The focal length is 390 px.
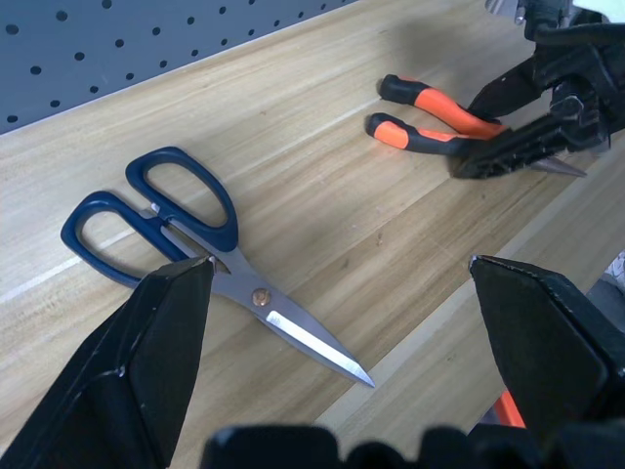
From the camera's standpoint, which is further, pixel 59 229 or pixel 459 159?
pixel 459 159

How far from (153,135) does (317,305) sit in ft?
0.48

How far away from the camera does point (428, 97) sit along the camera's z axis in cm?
27.5

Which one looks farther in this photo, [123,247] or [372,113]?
[372,113]

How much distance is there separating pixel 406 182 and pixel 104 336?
0.721ft

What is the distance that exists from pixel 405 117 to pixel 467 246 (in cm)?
10.6

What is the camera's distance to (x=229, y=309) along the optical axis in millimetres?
200

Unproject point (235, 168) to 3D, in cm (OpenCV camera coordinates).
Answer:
(-4.5, -4.3, 24.0)

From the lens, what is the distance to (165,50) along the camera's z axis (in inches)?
10.04

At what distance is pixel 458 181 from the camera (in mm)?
262

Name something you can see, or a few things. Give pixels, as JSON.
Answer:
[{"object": "blue-handled scissors", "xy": [186, 255]}]

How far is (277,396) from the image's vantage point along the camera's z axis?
185mm

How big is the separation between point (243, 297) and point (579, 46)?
20.6cm

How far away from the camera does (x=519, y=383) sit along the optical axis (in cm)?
8.2

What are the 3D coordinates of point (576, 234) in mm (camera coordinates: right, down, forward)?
(181, -1, 256)

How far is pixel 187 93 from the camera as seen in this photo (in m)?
0.26

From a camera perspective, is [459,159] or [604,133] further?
[459,159]

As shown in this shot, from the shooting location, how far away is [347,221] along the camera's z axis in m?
0.23
